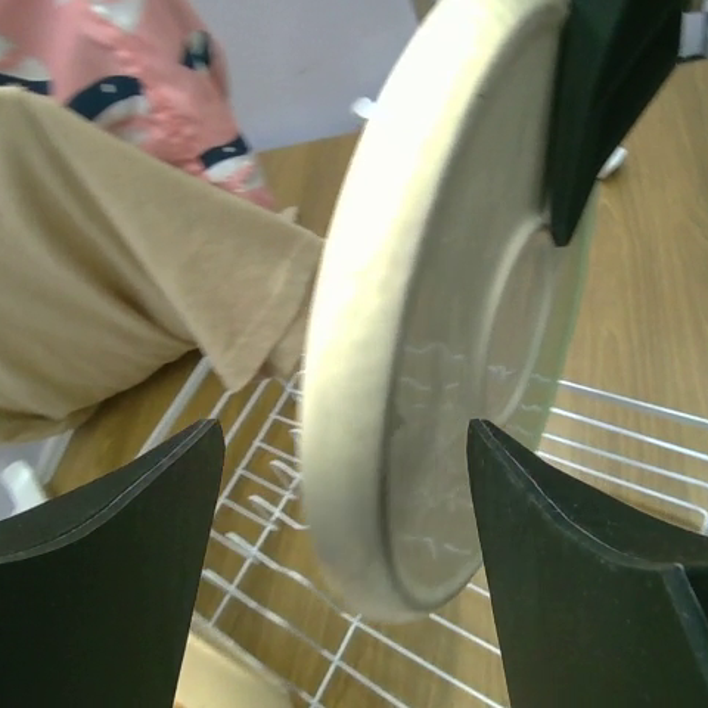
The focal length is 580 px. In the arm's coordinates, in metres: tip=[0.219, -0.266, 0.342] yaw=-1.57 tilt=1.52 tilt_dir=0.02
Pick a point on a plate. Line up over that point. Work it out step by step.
Plate: pixel (447, 291)
Going straight down, the gripper lands at: (537, 649)
Gap right in the picture ≈ 0.035 m, after correcting for the viewing angle (in raw pixels, the point is left of the landing spot)
Gap up in the picture ≈ 0.019 m
Picture right, in the arm's axes = (cos(yaw), sin(yaw)) = (cos(-1.57), sin(-1.57)) = (0.001, -1.000)
Picture up, in the arm's axes = (-sin(yaw), cos(yaw)) = (1.000, 0.001)
Move = gap right * picture right + gap up * picture up = 0.035 * (0.001, -1.000) + 0.019 * (1.000, 0.001) = (0.019, -0.035) m
New position = tip + move = (0.219, -0.266) + (0.019, -0.035) = (0.238, -0.301) m
Length of the move = sqrt(0.019^2 + (-0.035)^2) = 0.040 m
Lined up before the move (within 0.02 m)? 0.040 >= 0.02, so no
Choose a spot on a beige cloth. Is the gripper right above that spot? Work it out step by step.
Beige cloth: pixel (64, 261)
Going straight down, the gripper lands at: (537, 649)
Gap right in the picture ≈ -0.225 m
Gap up in the picture ≈ 0.198 m
Picture right, in the arm's axes = (cos(yaw), sin(yaw)) = (cos(-1.57), sin(-1.57)) = (0.001, -1.000)
Picture up, in the arm's axes = (-sin(yaw), cos(yaw)) = (1.000, 0.001)
Move = gap right * picture right + gap up * picture up = -0.225 * (0.001, -1.000) + 0.198 * (1.000, 0.001) = (0.198, 0.225) m
New position = tip + move = (0.219, -0.266) + (0.198, 0.225) = (0.417, -0.041) m
Length of the move = sqrt(0.198^2 + 0.225^2) = 0.300 m
Lined up (within 0.02 m)? 0.300 >= 0.02, so no
